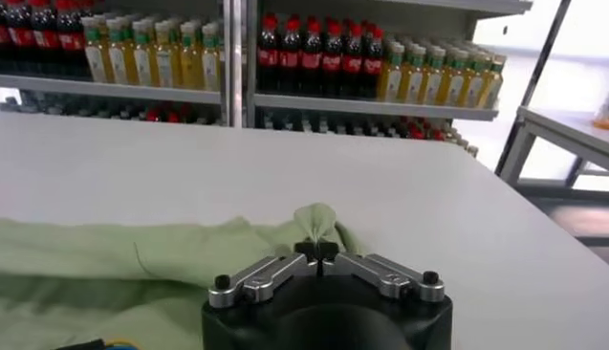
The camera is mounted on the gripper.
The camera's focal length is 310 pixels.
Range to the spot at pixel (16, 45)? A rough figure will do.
99 cm
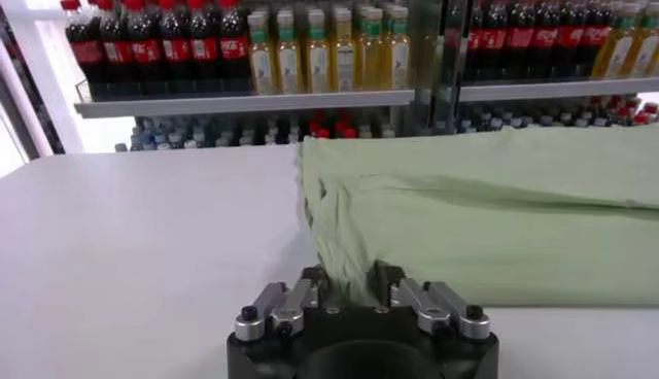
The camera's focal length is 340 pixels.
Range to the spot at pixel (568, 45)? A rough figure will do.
83 cm
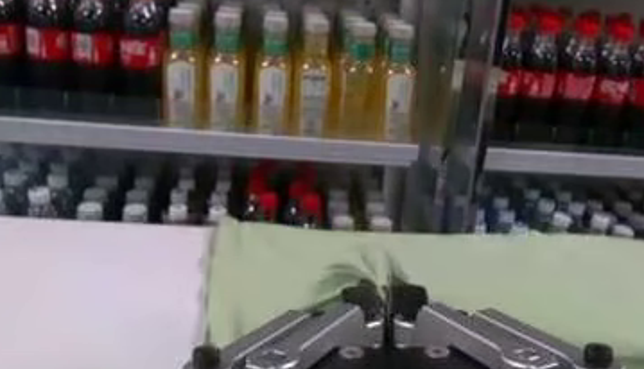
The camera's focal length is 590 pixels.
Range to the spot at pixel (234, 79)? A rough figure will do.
97 cm
